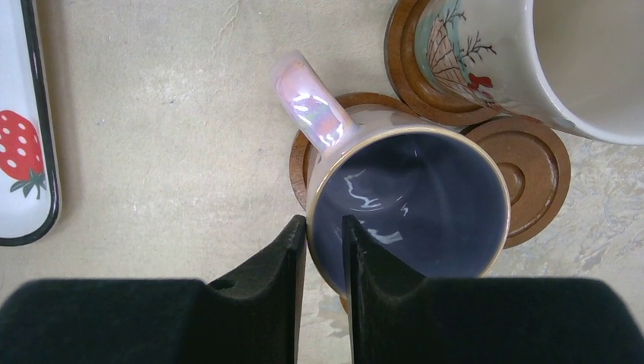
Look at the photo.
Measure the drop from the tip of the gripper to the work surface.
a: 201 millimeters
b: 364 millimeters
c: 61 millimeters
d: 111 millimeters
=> d
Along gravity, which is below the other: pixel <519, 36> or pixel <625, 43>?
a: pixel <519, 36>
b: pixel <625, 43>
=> b
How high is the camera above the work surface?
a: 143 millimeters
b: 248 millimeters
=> b
